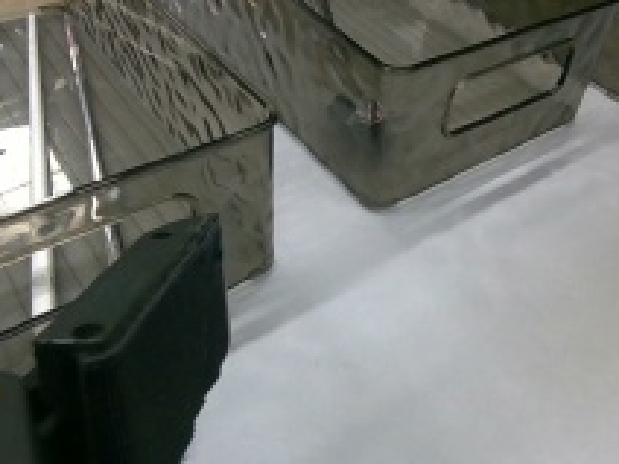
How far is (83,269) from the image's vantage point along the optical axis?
0.865ft

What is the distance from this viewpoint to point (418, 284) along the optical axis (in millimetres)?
262

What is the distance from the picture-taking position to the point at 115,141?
1.046 feet

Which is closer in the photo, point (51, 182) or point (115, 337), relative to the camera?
point (115, 337)

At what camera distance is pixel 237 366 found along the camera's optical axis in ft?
0.773

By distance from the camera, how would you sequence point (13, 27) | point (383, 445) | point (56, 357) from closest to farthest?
point (56, 357)
point (383, 445)
point (13, 27)

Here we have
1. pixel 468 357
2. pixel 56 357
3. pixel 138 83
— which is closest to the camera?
pixel 56 357

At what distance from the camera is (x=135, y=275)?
3.18 inches

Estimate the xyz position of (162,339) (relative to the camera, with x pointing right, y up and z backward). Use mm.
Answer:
(-17, -12, -77)

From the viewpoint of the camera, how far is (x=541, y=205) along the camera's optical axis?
0.972 ft

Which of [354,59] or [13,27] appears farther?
[13,27]

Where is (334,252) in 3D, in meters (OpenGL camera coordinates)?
(0.011, -0.009, -0.274)

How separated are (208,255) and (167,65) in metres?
0.213

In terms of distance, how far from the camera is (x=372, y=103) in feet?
0.830

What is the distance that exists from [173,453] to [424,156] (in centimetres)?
21.9

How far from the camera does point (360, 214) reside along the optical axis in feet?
0.953

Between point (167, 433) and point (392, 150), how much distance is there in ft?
0.663

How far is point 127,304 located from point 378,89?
0.188 meters

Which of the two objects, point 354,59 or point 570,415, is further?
point 354,59

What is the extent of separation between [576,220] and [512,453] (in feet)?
0.417

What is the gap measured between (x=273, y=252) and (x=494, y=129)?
12.6 cm

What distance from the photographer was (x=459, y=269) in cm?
26.8

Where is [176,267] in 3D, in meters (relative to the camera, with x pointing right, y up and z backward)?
(-0.016, -0.004, -0.082)
